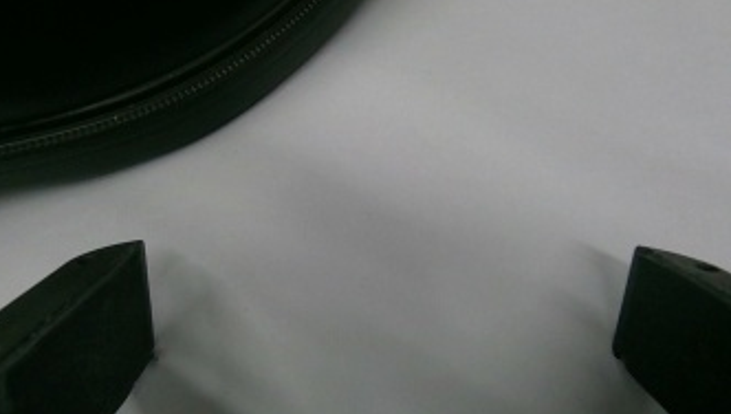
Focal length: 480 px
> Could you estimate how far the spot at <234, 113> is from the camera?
14.3 cm
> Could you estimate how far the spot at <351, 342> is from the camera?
11.9 cm
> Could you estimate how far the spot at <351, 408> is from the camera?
11.3 cm
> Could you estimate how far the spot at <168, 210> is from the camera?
12.1 cm
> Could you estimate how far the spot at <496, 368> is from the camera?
11.8 cm
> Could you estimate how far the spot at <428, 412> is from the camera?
11.4 cm
